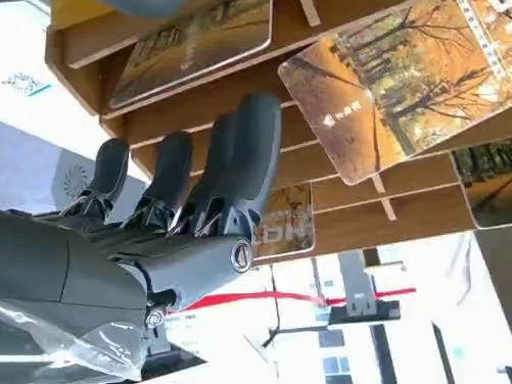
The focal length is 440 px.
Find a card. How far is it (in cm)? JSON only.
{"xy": [396, 82], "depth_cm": 15.3}
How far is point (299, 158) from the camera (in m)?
0.216
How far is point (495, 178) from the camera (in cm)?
17.3
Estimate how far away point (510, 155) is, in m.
0.176
